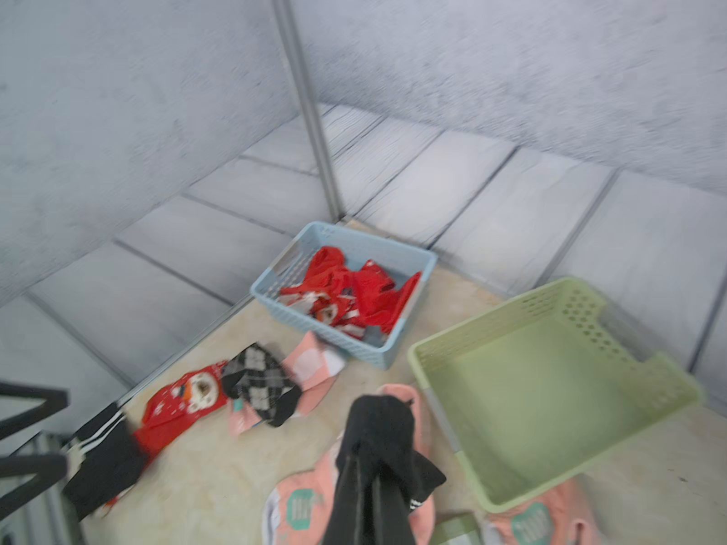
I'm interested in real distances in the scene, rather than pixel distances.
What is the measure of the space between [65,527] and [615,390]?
81.3 centimetres

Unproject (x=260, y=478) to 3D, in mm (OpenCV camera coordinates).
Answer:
(-150, 280, 434)

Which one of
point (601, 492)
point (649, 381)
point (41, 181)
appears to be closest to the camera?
point (601, 492)

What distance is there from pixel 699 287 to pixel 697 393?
12.3cm

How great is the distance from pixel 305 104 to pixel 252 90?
0.097 metres

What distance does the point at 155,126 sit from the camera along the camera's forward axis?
0.503m

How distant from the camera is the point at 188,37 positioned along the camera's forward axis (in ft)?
1.603

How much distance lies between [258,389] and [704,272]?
62.3cm

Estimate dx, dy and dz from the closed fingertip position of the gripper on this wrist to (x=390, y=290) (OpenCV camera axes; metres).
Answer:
(0.043, -0.025, 0.412)

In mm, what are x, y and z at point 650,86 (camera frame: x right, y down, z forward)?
(312, -187, 336)

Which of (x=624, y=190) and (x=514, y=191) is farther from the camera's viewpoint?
(x=514, y=191)

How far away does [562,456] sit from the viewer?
0.384 metres

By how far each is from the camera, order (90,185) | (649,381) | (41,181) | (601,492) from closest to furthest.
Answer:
(601,492) → (649,381) → (41,181) → (90,185)

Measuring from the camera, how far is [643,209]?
38.6 centimetres

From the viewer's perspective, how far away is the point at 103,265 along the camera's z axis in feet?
1.718

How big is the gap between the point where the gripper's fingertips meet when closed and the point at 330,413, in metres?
0.419

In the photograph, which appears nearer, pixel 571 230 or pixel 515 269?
pixel 571 230

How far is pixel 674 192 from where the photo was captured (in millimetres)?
359

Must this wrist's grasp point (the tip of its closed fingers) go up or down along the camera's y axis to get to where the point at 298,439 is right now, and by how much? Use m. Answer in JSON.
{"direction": "down", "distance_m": 0.184}

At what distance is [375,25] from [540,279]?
0.494m

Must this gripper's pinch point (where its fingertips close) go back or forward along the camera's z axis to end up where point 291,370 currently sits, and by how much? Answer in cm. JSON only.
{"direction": "forward", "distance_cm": 40.5}

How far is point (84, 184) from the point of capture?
46.6cm

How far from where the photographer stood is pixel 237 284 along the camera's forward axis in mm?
707

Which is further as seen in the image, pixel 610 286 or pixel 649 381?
pixel 610 286

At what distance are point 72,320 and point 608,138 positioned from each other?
0.839 metres

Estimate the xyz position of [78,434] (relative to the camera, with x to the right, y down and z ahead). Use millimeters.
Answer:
(-482, 257, 513)

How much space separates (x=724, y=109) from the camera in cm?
30.3
